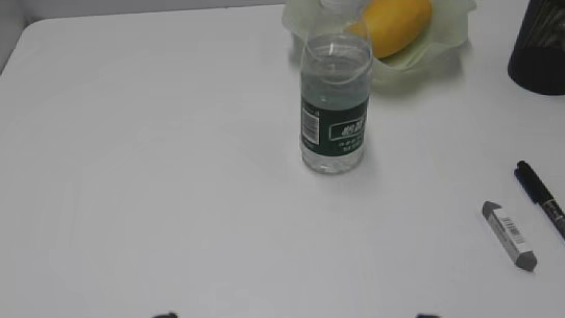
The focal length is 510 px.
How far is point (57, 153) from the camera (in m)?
0.506
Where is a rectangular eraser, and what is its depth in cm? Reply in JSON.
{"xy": [504, 226], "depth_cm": 41.1}
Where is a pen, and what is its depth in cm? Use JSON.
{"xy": [526, 175], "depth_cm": 45.4}
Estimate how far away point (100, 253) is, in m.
0.427
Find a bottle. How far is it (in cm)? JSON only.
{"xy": [337, 63], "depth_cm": 39.3}
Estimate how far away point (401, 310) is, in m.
0.383
